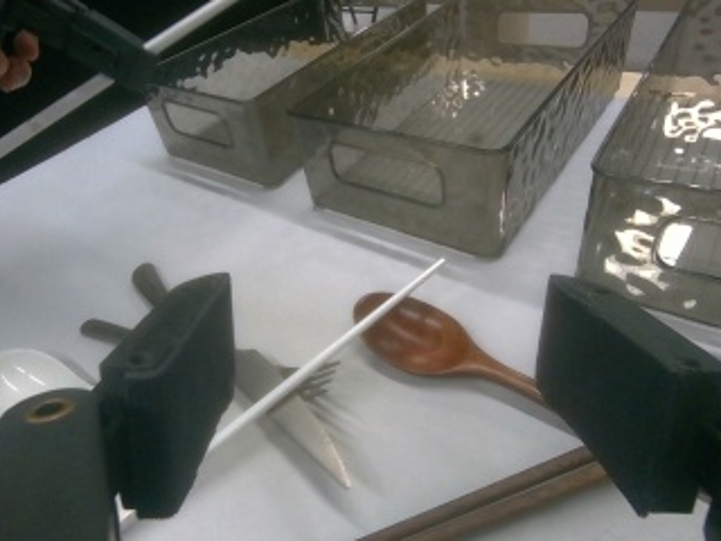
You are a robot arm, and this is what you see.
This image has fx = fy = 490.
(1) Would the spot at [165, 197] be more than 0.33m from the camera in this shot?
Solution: Yes.
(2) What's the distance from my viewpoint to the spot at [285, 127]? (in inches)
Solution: 15.1in.
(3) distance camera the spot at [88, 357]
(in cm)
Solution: 29.2cm.
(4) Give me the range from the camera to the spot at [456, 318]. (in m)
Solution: 0.257m.
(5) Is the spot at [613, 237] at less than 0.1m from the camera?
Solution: No.
